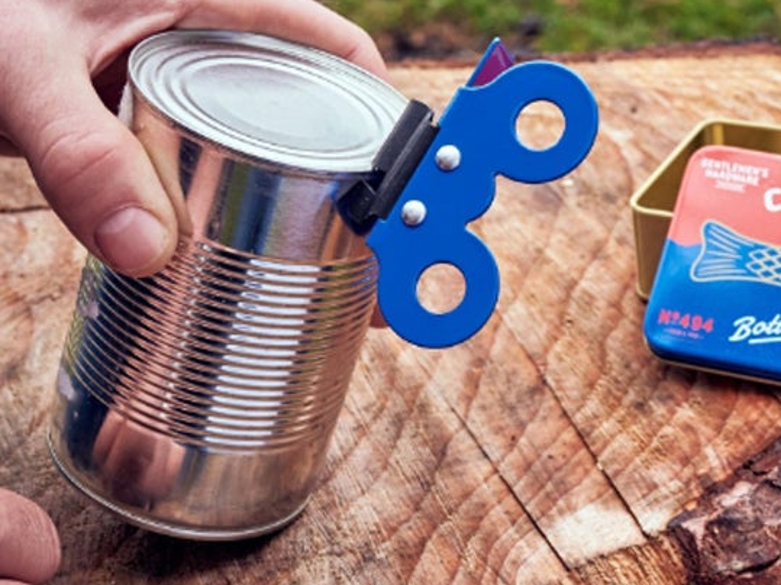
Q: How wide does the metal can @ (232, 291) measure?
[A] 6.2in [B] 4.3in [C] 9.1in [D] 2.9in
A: D
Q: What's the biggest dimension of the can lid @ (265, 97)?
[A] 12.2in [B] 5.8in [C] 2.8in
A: C
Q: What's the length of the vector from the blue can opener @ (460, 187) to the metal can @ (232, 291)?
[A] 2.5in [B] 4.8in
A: A
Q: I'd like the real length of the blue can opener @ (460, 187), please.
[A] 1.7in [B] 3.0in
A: B
